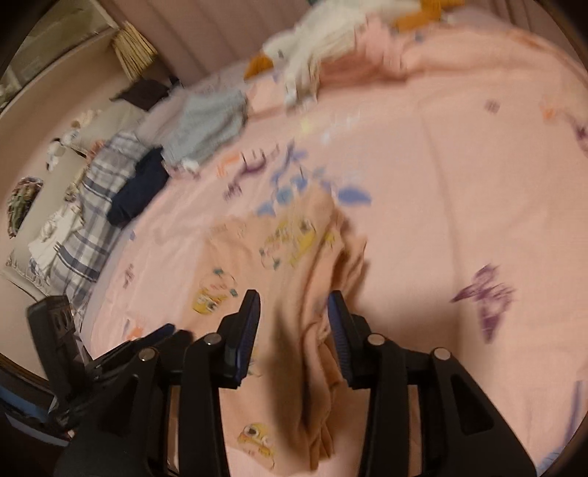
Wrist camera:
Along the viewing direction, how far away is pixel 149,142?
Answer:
73.0 cm.
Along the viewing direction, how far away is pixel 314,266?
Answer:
16.3 cm.
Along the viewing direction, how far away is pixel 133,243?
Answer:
50.2 cm.
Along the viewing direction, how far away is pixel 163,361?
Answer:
6.4 cm.
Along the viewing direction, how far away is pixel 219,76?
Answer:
102.0 cm.
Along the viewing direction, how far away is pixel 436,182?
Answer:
19.1 cm.
